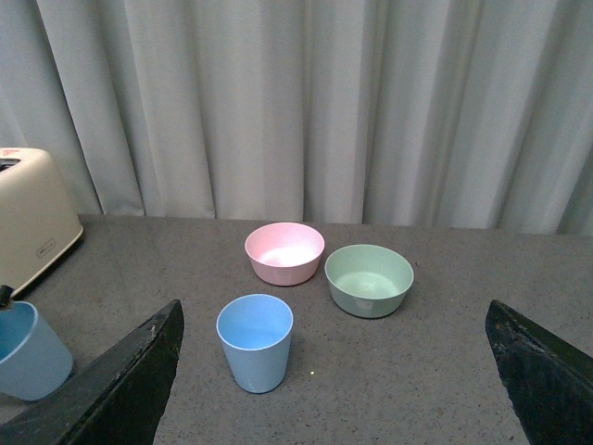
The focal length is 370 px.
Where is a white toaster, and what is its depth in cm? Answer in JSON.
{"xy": [40, 224], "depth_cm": 54.5}
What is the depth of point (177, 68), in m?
0.558
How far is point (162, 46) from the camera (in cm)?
53.9
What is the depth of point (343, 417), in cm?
36.7
